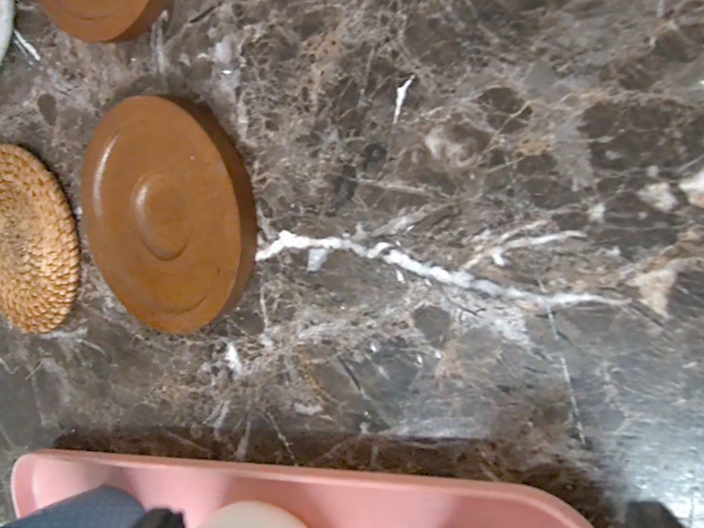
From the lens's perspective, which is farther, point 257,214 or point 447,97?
point 257,214

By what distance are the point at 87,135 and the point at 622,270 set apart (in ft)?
0.90

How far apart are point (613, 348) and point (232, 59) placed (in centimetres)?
19.1

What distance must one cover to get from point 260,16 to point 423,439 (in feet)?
0.59

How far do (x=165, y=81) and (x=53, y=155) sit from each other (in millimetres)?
102

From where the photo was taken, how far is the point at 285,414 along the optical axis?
29.7 cm

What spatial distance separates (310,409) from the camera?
28.8cm

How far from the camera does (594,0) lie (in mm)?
179

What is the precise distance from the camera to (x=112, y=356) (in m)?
0.36

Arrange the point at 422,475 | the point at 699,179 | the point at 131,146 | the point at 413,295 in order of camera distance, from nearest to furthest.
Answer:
1. the point at 699,179
2. the point at 413,295
3. the point at 422,475
4. the point at 131,146

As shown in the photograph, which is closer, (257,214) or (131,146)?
(257,214)

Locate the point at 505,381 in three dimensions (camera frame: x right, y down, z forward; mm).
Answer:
(59, 41, 229)

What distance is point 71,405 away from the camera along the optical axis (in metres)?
0.40

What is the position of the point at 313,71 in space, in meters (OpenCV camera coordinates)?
(-0.015, -0.074, 0.242)

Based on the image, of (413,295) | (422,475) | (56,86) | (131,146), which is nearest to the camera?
(413,295)

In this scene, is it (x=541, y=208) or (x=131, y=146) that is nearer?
(x=541, y=208)

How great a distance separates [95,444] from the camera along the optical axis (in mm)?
391

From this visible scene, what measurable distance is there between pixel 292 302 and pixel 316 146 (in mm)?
69

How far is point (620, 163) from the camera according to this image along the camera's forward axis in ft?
0.61

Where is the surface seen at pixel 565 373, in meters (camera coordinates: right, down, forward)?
(0.077, 0.036, 0.215)

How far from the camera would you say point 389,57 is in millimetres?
222

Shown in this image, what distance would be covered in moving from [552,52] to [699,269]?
8.1 centimetres

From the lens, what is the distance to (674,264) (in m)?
0.19
